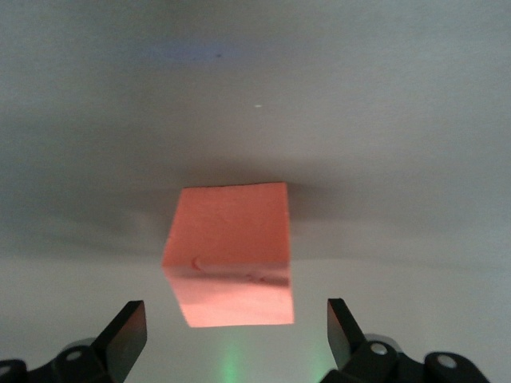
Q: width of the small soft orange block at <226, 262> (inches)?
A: 2.4 in
